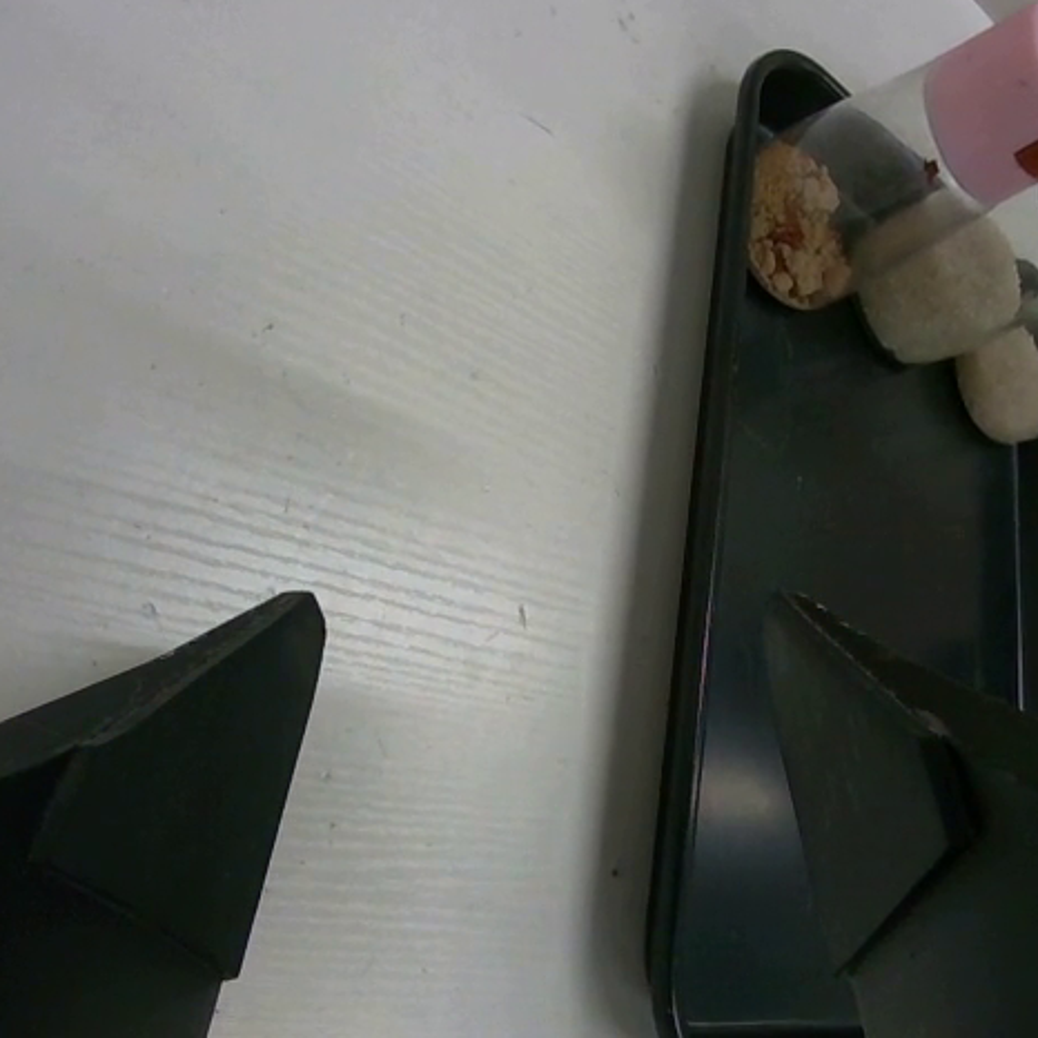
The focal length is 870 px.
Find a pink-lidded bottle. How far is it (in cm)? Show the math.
Pixel: (876, 179)
Edge pixels: (885, 83), (955, 230)
Size in the image = √((955 − 885)² + (230 − 83)²) = 163 px
Physical size ≈ 5.1 cm
Distance from the camera = focal length × physical size / size in the image = 870 × 5.1 / 163 = 27.2 cm
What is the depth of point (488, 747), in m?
0.214
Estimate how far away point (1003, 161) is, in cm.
24.9
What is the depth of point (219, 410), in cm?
18.8
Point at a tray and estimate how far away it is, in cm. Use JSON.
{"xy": [845, 486], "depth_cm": 32.6}
